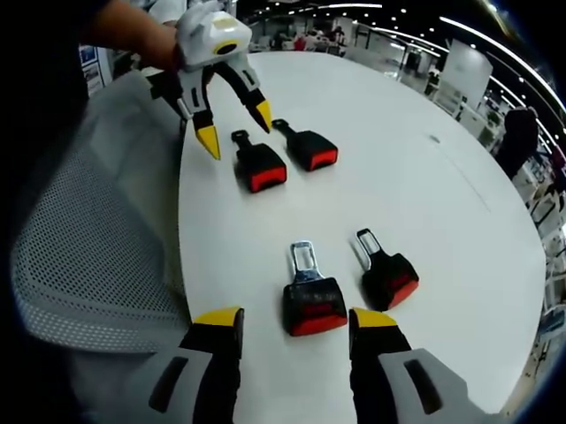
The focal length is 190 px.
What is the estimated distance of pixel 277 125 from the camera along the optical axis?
317 mm

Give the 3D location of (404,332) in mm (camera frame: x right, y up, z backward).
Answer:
(121, -119, -142)

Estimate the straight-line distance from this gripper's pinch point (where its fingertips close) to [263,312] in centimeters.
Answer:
4.8

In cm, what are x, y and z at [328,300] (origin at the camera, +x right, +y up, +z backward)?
(3.2, -6.7, -14.0)

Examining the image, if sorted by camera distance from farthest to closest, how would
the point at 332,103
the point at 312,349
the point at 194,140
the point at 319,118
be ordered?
the point at 332,103
the point at 319,118
the point at 194,140
the point at 312,349

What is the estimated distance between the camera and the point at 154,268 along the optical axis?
16.9cm

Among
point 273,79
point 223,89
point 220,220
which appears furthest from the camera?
point 273,79

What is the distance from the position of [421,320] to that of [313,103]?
1.567ft

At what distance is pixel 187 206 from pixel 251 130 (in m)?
0.19

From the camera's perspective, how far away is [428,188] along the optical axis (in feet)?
0.84

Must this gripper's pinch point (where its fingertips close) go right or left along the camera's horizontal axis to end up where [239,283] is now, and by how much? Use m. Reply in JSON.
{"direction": "left", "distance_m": 0.052}

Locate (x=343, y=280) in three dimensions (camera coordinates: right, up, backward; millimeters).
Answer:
(55, -62, -175)

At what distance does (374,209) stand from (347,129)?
0.656 feet

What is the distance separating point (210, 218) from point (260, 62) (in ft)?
3.42

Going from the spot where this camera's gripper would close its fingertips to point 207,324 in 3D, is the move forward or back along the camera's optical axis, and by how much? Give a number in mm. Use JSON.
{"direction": "back", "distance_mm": 48}

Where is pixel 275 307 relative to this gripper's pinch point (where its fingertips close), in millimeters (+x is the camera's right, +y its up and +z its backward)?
(-16, -20, -34)

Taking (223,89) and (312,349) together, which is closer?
(312,349)

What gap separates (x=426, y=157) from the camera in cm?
31.2

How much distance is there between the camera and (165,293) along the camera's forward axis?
0.524ft

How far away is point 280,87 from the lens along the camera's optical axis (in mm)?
465

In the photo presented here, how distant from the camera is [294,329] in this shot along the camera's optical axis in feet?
0.43

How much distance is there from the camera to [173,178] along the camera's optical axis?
0.27 meters

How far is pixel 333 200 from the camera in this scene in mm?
230

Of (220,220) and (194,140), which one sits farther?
(194,140)

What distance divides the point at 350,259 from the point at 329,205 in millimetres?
72

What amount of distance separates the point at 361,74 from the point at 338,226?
982mm

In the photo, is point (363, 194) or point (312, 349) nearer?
point (312, 349)
